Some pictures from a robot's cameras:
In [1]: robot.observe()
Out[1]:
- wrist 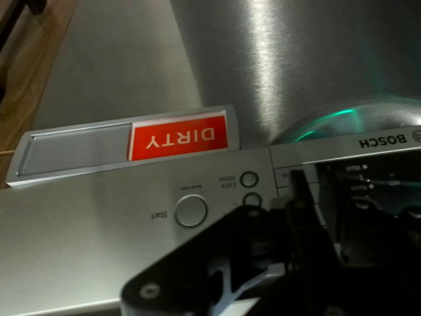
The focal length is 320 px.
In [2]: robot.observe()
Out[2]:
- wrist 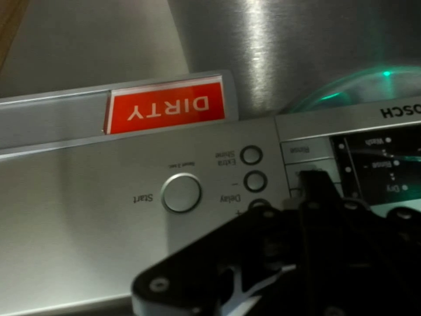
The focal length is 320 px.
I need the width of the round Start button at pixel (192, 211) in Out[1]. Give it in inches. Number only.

0.9

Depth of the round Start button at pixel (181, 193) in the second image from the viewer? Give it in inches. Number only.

7.0

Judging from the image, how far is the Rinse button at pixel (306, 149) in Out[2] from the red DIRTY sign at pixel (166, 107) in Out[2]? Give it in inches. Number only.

3.9

